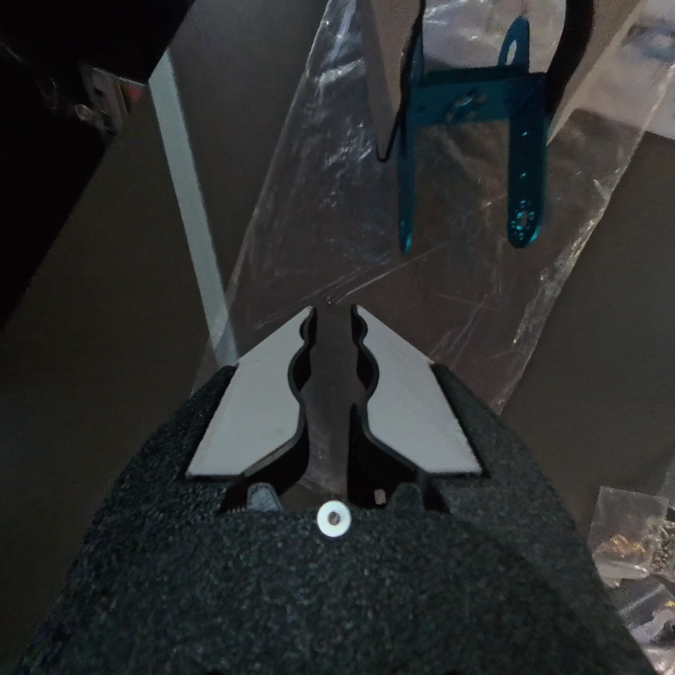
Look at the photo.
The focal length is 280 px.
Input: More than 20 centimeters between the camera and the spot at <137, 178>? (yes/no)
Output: no
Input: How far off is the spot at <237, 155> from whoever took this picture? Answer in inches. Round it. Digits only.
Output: 6
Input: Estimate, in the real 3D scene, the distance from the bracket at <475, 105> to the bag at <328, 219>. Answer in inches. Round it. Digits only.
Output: 3
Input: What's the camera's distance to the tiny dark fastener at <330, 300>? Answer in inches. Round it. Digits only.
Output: 6
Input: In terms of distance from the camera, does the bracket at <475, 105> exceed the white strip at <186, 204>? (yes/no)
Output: no
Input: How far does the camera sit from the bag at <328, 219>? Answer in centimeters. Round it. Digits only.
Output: 15
